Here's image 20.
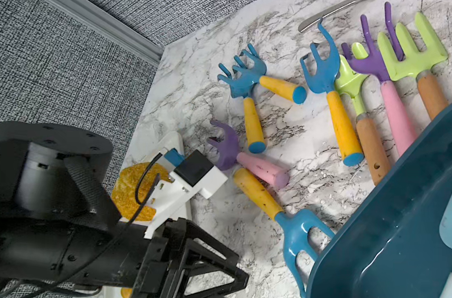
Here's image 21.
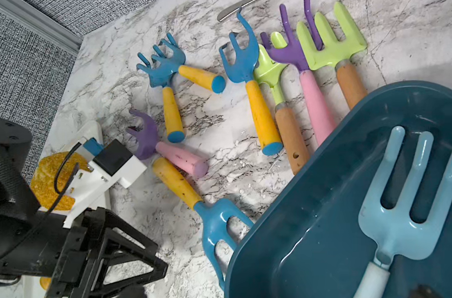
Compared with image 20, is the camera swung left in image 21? no
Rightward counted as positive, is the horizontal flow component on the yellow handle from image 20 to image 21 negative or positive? negative
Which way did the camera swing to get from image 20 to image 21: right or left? right
